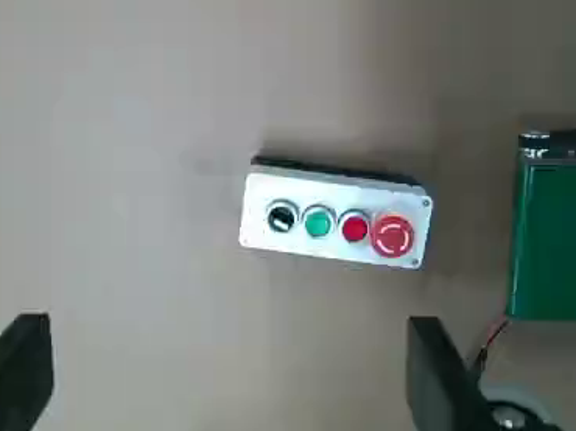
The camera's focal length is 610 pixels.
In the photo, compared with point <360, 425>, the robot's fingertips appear higher.
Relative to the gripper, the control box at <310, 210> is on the right.
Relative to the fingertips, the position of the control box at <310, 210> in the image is higher.
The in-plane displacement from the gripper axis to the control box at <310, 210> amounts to 4.2 cm to the right and 7.1 cm down.
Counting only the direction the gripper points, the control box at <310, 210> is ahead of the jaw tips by 38.2 cm.
